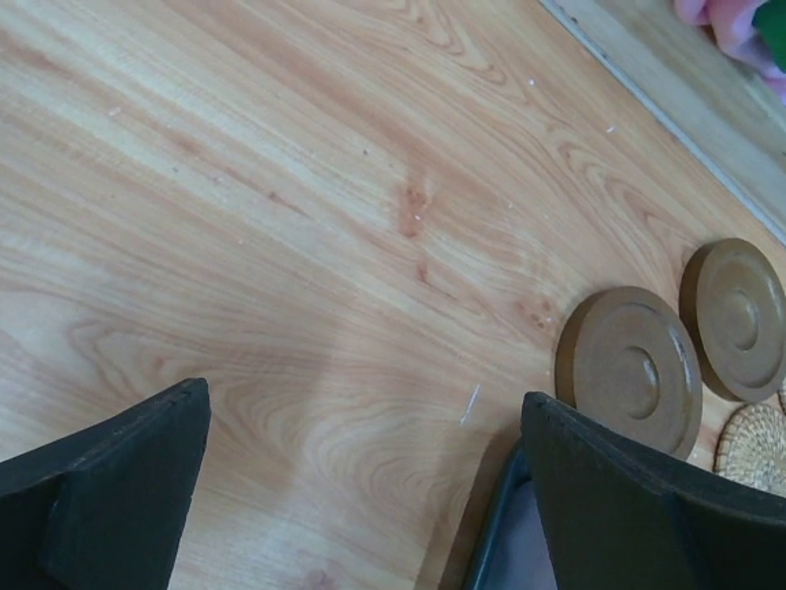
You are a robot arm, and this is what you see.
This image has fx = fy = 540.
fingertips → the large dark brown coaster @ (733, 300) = 32.2 cm
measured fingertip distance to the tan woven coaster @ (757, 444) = 34.0 cm
